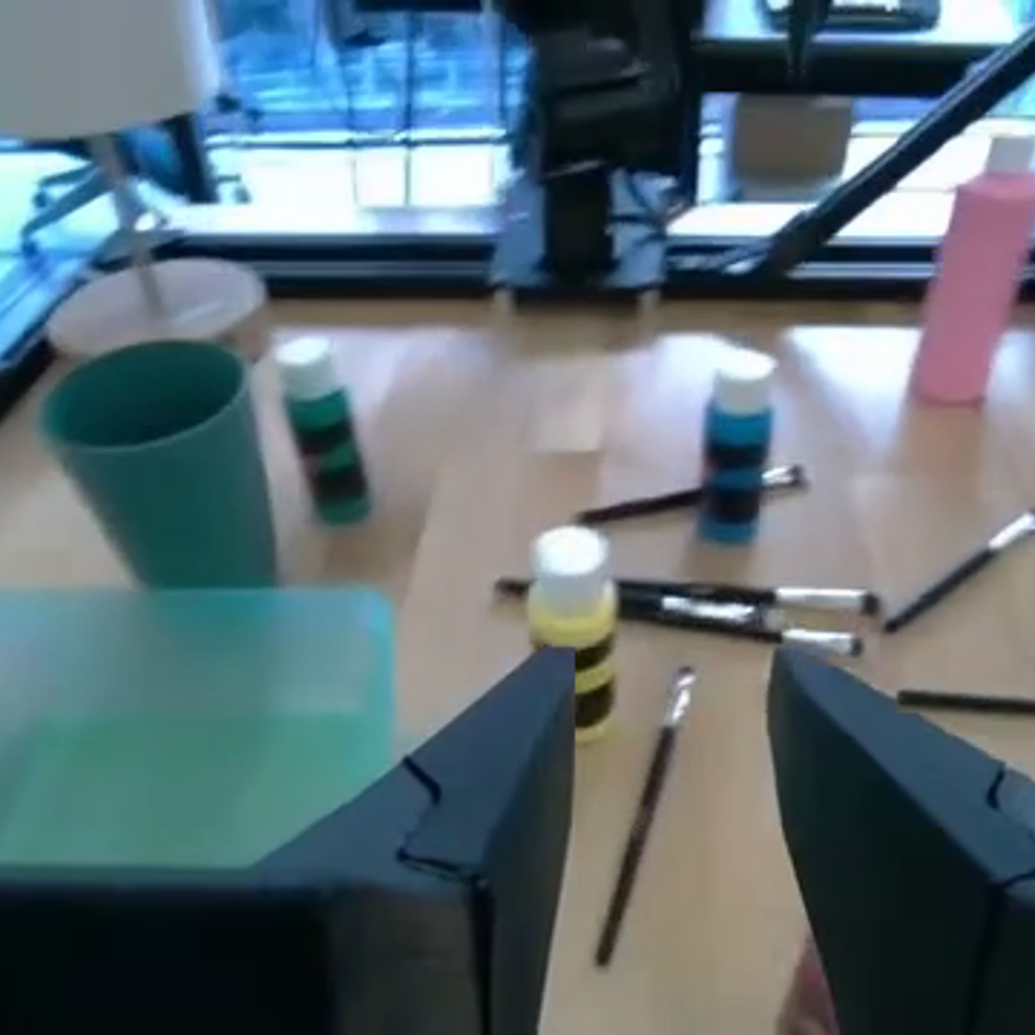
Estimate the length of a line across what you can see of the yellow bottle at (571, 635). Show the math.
Physical span ≈ 3.1 cm
Edge pixels: (533, 635), (613, 635)
Span in the image = 613 - 533 = 80 px
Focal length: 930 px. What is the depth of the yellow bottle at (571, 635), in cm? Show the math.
Depth = focal length · physical span / span in the image = 930 · 3.1 / 80 = 36.0 cm
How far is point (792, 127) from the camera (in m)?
2.751
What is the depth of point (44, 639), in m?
0.389
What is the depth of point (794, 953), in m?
0.330
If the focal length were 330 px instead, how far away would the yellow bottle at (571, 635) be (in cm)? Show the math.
Depth = focal length · physical span / span in the image = 330 · 3.1 / 80 = 12.8 cm
